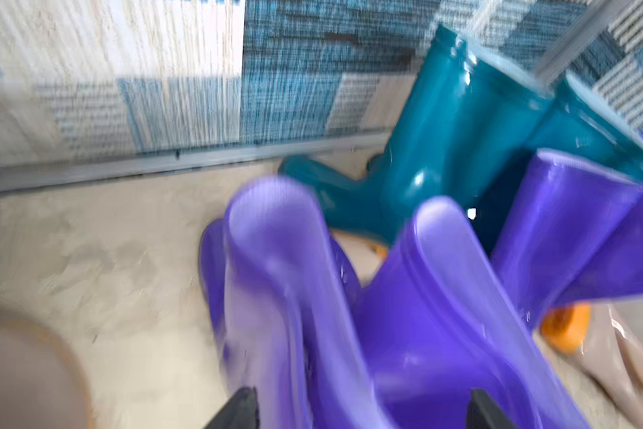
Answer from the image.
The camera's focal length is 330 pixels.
> If the robot turns its camera a little to the left, does the beige boot @ (8, 406) move toward the middle of the view?
yes
> Does moving the beige boot @ (8, 406) leftward, as the camera sees it, eat into the gap between it and the glossy purple boot @ (297, 323)?
no
> Suppose a sound pulse were emitted from the camera. Which would it hit later, the beige boot @ (8, 406) or the glossy purple boot @ (297, 323)?
the beige boot
> Suppose a sound pulse were emitted from the camera. Which would it hit sooner, the glossy purple boot @ (297, 323) or the beige boot @ (8, 406)?
the glossy purple boot
